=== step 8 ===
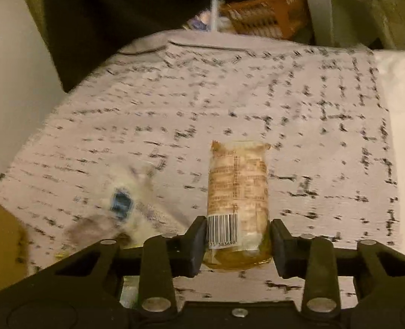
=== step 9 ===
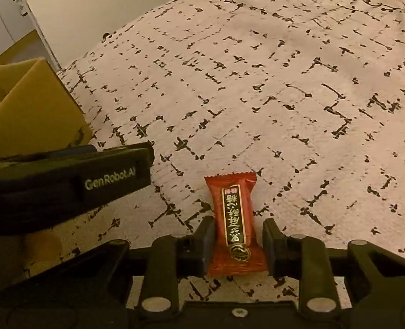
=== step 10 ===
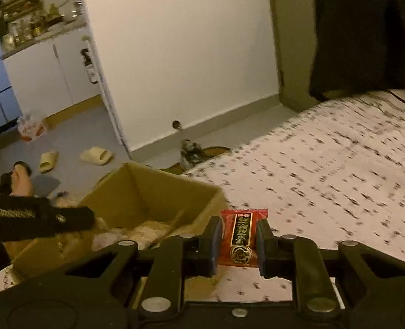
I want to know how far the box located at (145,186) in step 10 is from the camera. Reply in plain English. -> Depth: 34.6 cm.
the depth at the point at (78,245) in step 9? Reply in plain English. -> It's 20.0 cm away.
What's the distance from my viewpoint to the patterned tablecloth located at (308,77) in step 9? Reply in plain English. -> Roughly 22.6 cm from the viewpoint.
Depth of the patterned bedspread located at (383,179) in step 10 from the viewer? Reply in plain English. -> Estimated at 31.7 cm.
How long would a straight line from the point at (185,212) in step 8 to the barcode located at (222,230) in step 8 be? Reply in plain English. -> Looks like 13.4 cm.
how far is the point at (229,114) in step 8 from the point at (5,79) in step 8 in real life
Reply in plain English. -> approx 137.9 cm
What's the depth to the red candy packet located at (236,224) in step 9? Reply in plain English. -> Looks like 13.6 cm.
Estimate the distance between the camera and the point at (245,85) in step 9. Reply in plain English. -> About 24.2 cm from the camera.
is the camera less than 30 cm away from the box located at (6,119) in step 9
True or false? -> True
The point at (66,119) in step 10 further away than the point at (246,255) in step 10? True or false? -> True
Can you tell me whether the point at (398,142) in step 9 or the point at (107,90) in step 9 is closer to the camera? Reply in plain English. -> The closer one is the point at (398,142) in step 9.
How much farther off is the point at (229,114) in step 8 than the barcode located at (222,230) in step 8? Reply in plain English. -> By about 20.0 cm.
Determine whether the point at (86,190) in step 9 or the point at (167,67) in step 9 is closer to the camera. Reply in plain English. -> The point at (86,190) in step 9 is nearer.
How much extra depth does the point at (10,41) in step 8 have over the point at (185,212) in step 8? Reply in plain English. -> 84.3 cm, approximately.
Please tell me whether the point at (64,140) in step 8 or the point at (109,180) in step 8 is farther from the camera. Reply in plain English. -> Probably the point at (64,140) in step 8.
